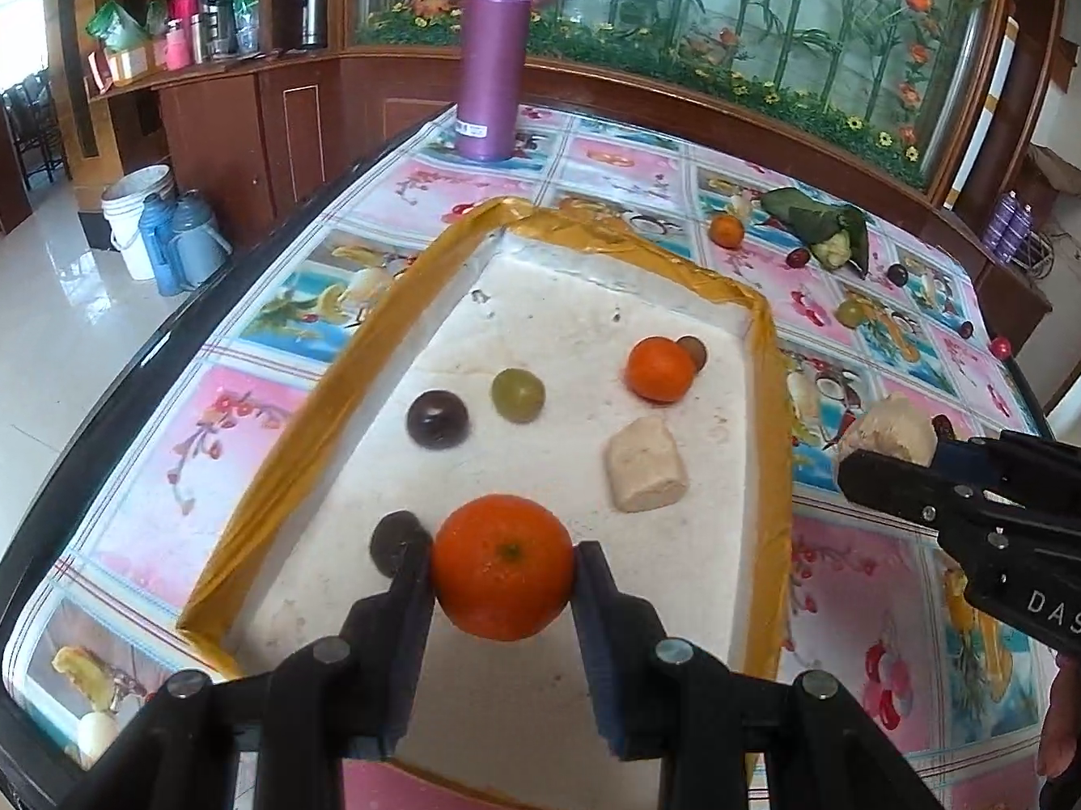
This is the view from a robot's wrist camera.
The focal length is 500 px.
Moving the purple flask and the green grape at pixel (517, 395) only sideways so that one eclipses the other as seen from the camera, which gets eclipsed, the purple flask or the green grape at pixel (517, 395)?
Answer:
The purple flask
Pulled directly away from the camera, would the mandarin at pixel (503, 578) lead the way ahead of the purple flask?
Answer:
No
Coming at the mandarin at pixel (503, 578) from the side opposite the small brown fruit at pixel (693, 352): is that the left or right in the camera image?
Answer:
Left
If the purple flask were pushed directly away from the small brown fruit at pixel (693, 352), would it move to the left or right in the image?
Answer:
Left
